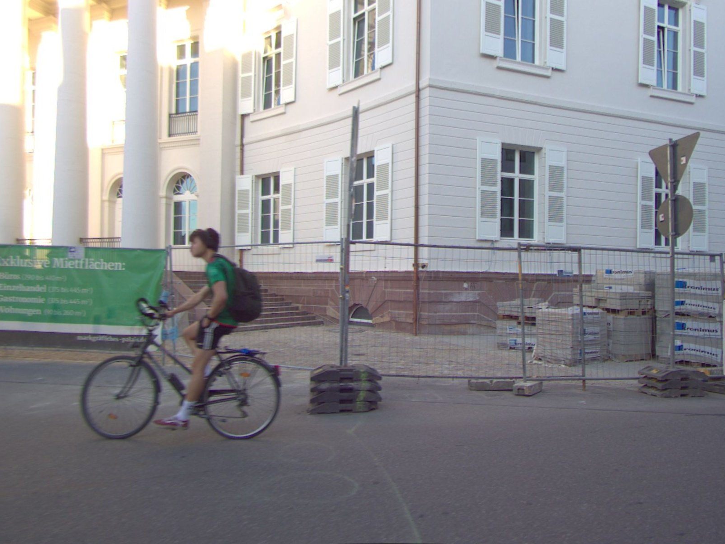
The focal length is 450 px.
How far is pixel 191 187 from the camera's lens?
58.8 feet

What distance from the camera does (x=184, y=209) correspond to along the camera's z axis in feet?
60.1

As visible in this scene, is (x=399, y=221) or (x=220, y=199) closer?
(x=399, y=221)

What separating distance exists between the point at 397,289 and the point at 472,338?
2777 mm

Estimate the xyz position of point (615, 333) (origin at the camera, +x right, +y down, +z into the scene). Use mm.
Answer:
(4939, 1164, 8375)

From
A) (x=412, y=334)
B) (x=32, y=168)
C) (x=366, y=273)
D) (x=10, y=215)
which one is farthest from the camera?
(x=32, y=168)

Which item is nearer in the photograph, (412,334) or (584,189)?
(412,334)

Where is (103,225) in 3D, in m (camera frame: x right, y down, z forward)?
(-10.75, -1.86, 19.48)

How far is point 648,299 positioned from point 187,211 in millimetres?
16186

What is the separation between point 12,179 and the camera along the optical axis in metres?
16.4

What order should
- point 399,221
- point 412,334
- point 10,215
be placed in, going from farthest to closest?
point 10,215, point 399,221, point 412,334

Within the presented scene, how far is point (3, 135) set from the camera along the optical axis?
16.3 m

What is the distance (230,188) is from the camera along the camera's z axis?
704 inches

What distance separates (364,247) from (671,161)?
347 inches

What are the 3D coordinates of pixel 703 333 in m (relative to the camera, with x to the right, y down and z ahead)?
(6.27, 1.09, 7.77)

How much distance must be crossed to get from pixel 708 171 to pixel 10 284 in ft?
63.3

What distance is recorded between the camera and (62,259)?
823 cm

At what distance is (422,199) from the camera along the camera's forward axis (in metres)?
12.0

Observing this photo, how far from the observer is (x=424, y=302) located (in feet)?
39.3

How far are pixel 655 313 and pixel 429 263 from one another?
541 centimetres

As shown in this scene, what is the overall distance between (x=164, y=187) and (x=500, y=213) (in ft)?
43.4

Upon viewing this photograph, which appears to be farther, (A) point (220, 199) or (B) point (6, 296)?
(A) point (220, 199)

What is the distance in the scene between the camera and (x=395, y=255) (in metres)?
12.8
